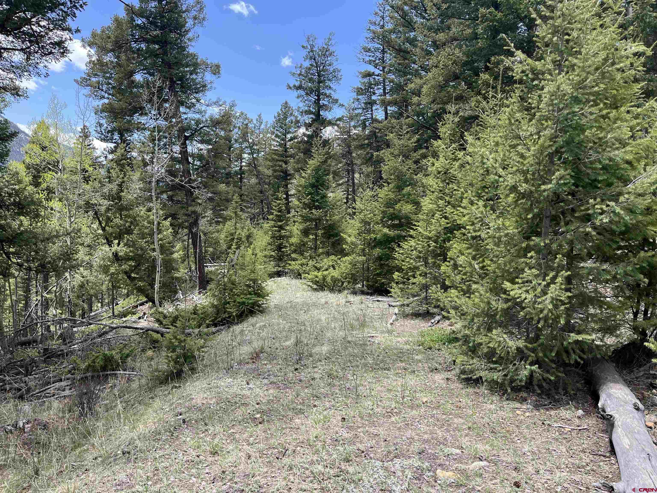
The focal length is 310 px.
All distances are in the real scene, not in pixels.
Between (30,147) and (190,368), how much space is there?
51.5 ft

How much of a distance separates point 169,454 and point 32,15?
917 cm

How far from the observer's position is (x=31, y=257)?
7312 mm

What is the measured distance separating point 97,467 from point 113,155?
16.5 metres

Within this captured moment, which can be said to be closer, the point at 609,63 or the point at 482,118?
the point at 609,63

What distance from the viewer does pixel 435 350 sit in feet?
24.7

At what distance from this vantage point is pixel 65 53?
759cm

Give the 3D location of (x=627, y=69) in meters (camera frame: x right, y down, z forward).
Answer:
(5.26, -3.11, 5.44)

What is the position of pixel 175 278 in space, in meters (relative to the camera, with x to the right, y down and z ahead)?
(-7.17, 1.51, 14.48)

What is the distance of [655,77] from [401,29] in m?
17.9

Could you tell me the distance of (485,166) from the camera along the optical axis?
18.0 feet

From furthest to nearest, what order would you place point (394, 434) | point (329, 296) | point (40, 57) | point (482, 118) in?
point (329, 296) → point (482, 118) → point (40, 57) → point (394, 434)

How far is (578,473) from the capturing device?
3.46 metres

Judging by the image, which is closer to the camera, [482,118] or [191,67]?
[482,118]

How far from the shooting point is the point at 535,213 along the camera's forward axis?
5.15 m

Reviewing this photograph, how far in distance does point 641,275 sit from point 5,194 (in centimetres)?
1207

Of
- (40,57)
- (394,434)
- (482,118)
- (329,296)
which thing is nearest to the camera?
(394,434)

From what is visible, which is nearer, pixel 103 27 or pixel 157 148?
pixel 157 148

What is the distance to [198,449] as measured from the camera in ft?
13.5

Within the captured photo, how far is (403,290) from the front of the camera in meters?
12.4

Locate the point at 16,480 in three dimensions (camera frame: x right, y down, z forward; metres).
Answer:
(-3.90, 2.92, 3.87)

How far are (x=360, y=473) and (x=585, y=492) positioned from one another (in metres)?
2.32

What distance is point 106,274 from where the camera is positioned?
13.1 meters
